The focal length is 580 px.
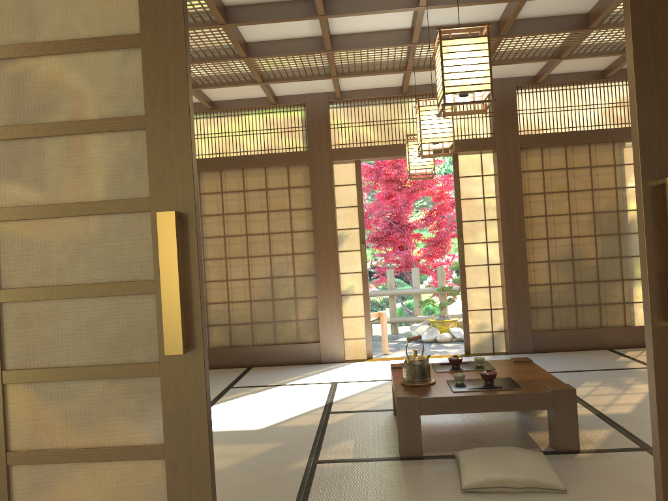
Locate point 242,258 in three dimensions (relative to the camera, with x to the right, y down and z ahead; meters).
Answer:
(-1.03, 0.09, 6.54)

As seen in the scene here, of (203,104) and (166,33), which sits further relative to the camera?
(203,104)

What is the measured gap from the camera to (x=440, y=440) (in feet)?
11.7

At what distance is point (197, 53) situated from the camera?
4875mm

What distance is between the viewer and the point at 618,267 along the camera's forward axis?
247 inches

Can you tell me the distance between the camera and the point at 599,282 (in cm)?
629

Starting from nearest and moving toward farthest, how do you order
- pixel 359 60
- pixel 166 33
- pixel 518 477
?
pixel 166 33, pixel 518 477, pixel 359 60

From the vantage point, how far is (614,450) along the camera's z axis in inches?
126

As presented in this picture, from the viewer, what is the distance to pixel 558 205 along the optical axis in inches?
249

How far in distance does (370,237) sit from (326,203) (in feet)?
10.9

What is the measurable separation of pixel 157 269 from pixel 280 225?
5277 mm

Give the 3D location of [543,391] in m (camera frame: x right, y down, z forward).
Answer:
(1.17, 0.79, 3.25)

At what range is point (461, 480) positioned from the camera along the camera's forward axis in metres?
2.84

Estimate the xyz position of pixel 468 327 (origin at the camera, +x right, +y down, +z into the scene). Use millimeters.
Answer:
(1500, 865, 6471)

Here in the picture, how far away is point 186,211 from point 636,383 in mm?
4510

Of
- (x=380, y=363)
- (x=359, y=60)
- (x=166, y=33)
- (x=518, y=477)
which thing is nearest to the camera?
(x=166, y=33)

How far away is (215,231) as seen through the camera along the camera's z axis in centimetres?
656

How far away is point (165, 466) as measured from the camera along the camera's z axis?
4.14 feet

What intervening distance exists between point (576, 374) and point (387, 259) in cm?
477

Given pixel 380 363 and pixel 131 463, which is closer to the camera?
pixel 131 463

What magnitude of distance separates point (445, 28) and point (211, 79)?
353 centimetres

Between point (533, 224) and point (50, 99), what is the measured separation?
19.0ft
